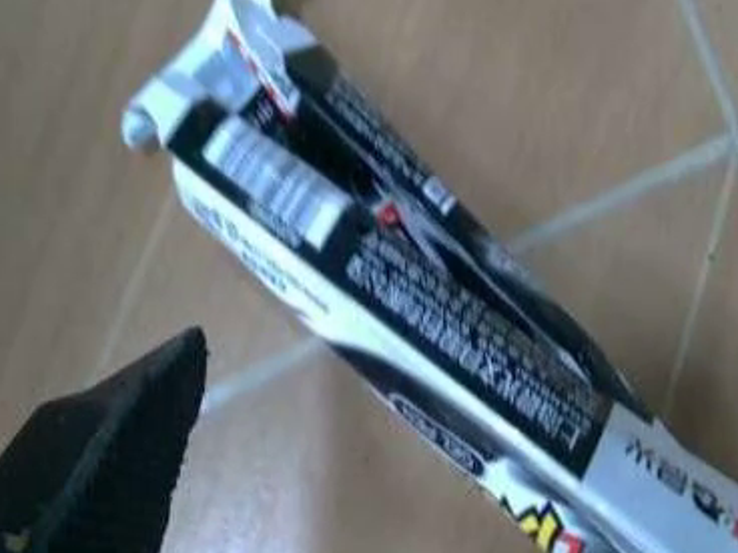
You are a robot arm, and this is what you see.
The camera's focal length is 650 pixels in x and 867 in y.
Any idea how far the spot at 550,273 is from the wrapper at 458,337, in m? 0.054 m
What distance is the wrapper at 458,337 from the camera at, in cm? 14.8 cm
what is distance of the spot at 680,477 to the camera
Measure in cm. 13.5 cm
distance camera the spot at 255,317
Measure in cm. 19.6 cm
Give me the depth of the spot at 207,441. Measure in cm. 19.0 cm
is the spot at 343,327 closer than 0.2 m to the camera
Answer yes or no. yes
